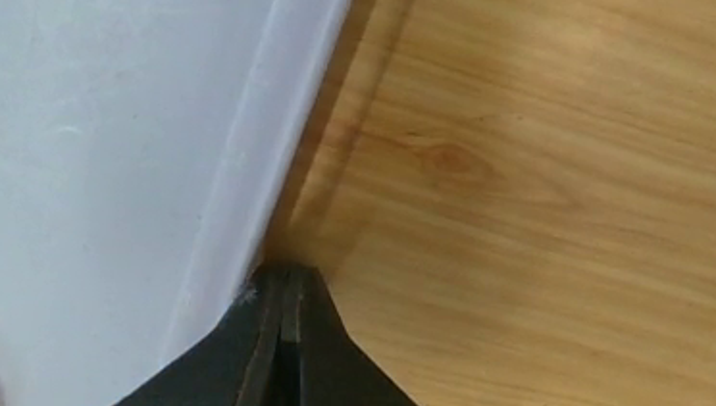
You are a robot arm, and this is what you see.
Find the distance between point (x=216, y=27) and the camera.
12.6 cm
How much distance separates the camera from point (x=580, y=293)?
14.9 cm
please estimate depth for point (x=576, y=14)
12.3 cm
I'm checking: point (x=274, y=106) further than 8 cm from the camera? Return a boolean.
true
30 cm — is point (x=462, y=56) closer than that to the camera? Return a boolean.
true
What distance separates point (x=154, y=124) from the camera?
13.5 cm
